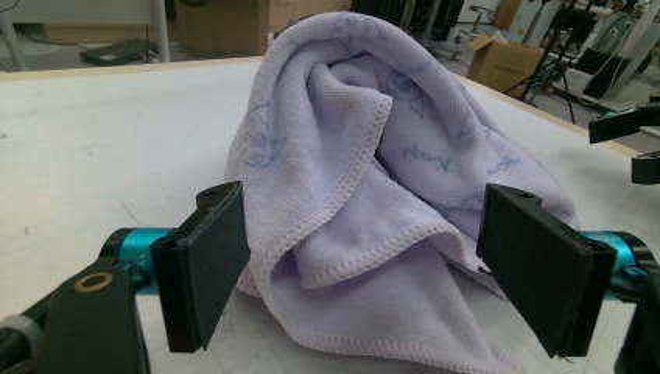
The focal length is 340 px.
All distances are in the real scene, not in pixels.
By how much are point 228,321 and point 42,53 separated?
7.800 ft

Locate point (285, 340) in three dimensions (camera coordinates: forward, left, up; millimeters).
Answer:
(144, 19, -66)

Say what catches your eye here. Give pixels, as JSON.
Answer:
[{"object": "towel", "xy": [389, 156]}]

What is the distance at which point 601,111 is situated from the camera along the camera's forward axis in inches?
105.92

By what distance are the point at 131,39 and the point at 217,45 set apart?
0.506 metres

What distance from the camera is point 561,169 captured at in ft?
1.073

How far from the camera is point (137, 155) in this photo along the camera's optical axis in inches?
9.01

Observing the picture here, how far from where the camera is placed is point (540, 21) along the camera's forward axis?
3.038 m

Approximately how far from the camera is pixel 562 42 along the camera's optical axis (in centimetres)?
279.7

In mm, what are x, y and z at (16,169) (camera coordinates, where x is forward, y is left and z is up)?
(198, 185, 11)

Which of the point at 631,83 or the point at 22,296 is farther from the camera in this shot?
the point at 631,83

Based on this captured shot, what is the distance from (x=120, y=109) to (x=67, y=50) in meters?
2.219

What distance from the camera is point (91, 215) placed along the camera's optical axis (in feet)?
0.589

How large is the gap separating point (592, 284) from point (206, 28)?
239.8 centimetres

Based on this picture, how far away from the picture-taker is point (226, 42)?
2.138 m

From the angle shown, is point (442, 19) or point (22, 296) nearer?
point (22, 296)

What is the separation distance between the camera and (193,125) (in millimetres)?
272

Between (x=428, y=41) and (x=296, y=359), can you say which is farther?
(x=428, y=41)
